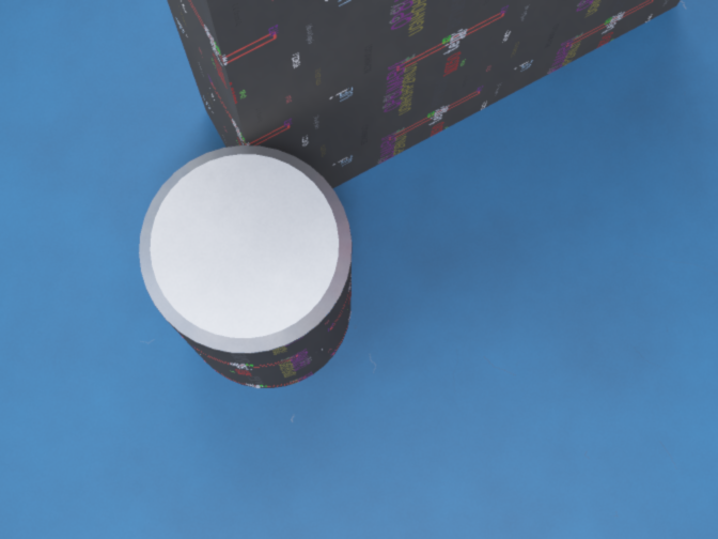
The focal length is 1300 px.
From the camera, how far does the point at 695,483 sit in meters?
0.510

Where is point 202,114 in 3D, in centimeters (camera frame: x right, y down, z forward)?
(-6.4, -6.4, 53.6)

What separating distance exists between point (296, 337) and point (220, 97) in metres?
0.082

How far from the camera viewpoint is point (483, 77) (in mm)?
490

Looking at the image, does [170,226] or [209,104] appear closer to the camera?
[170,226]

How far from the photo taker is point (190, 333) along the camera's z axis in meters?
0.399

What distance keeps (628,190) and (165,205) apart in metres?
0.214

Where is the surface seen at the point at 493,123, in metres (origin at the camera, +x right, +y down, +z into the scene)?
(0.056, -0.061, 0.537)

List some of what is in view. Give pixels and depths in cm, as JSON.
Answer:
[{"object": "can", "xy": [251, 264], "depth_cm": 40.0}]

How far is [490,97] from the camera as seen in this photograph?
526 millimetres

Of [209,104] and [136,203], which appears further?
[136,203]

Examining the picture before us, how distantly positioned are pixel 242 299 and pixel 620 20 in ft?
0.706

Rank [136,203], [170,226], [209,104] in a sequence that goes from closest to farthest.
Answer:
[170,226] → [209,104] → [136,203]

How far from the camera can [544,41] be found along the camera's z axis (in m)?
0.487

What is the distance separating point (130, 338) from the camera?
51.9cm

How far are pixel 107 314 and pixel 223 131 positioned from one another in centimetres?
9.1

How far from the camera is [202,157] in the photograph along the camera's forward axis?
410 millimetres

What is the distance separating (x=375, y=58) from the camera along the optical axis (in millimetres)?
402
